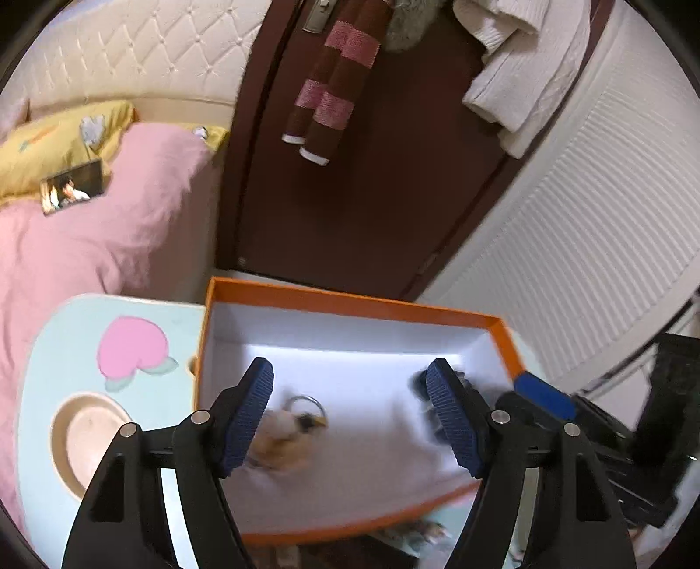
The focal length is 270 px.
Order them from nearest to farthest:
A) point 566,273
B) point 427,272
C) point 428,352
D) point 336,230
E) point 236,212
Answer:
point 428,352 → point 566,273 → point 236,212 → point 336,230 → point 427,272

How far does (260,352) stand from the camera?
0.606 feet

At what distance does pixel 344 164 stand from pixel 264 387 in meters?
0.678

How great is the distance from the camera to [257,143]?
0.595 metres

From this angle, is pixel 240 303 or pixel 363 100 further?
pixel 363 100

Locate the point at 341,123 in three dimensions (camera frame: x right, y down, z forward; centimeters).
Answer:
(-1.2, -35.8, 48.8)

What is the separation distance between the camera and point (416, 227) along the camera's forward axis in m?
0.839

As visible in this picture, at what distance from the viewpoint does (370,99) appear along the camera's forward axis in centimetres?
51.7

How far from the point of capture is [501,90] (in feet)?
1.371

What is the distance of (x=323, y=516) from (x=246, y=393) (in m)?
0.115

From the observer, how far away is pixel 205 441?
0.200 ft

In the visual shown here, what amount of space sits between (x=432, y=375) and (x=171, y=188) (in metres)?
0.524

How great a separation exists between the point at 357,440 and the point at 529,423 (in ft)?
0.377

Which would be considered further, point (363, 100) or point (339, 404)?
point (363, 100)

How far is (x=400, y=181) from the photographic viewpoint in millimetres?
708

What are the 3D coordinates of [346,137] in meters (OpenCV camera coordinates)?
(-0.002, -0.393, 0.597)

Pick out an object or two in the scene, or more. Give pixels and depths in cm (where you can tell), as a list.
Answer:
- orange box (350, 307): 17.3 cm
- bed (87, 245)

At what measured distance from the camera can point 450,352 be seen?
253mm
